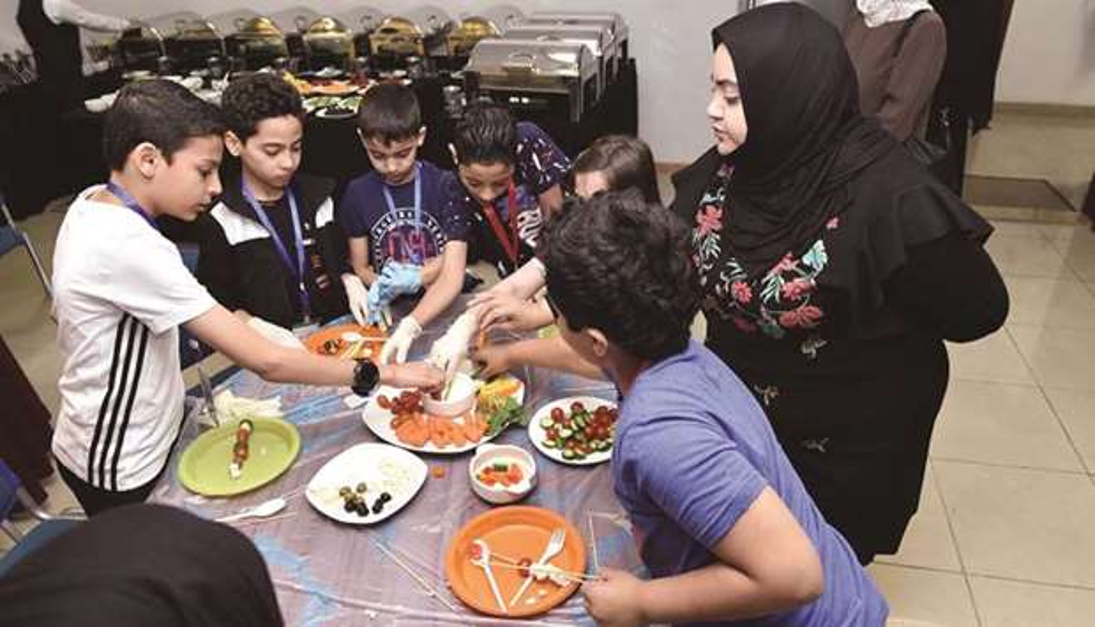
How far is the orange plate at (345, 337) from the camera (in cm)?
203.1
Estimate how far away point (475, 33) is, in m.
4.63
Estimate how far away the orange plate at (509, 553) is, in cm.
129.3
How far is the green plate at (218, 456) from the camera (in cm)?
155.8
